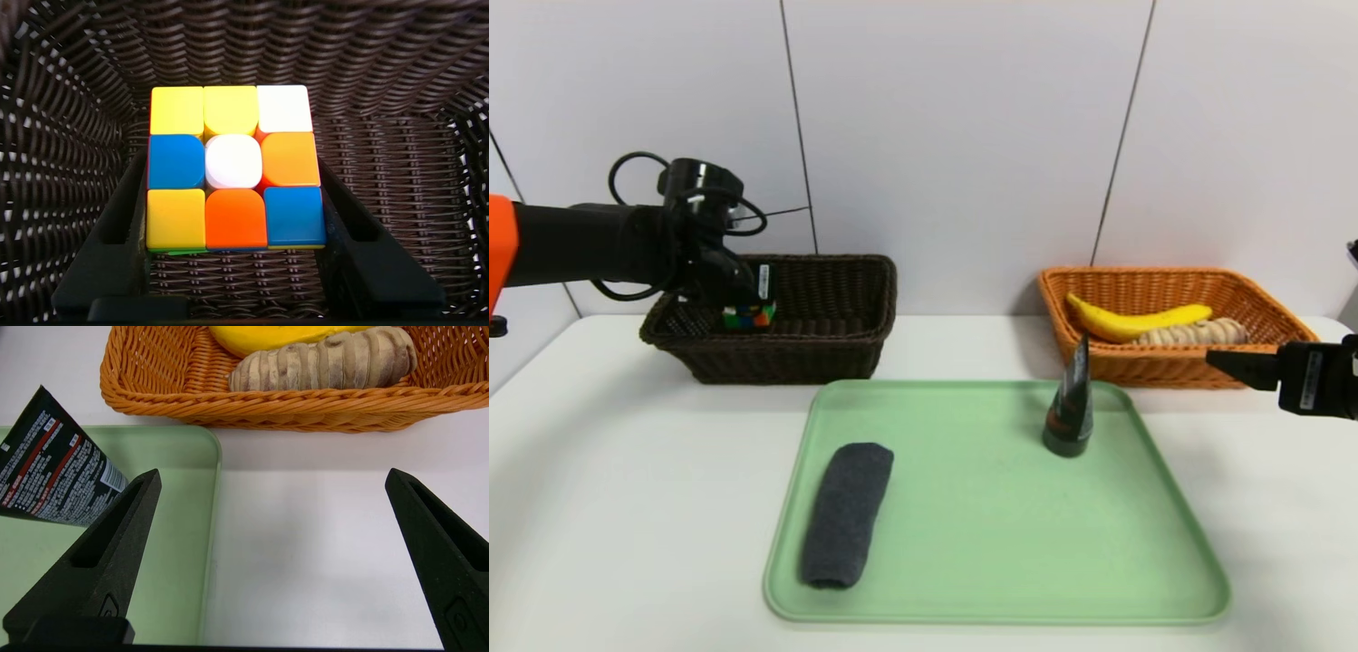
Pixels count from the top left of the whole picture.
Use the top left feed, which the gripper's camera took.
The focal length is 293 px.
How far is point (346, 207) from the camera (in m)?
0.096
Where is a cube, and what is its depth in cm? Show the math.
Pixel: (233, 167)
Endpoints: (205, 161), (261, 161)
Size in the image = 261 − 205 = 56 px
Actual size ≈ 1.9 cm
Depth = focal length × actual size ÷ size in the image = 293 × 1.9 ÷ 56 = 9.9 cm
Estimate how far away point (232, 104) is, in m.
0.104
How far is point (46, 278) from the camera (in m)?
0.127
